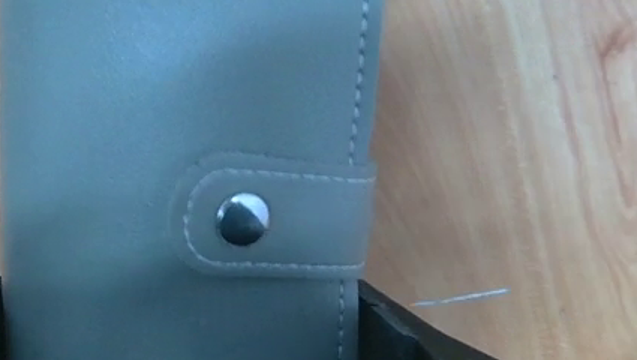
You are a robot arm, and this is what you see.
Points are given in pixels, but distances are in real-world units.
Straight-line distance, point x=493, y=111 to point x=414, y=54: 0.02 m.
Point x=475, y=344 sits 0.16 m from the camera.
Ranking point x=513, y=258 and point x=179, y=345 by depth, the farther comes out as point x=513, y=258.
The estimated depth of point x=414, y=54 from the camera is 0.15 m.
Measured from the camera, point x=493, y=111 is 0.15 m away.
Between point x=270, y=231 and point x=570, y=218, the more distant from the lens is point x=570, y=218.
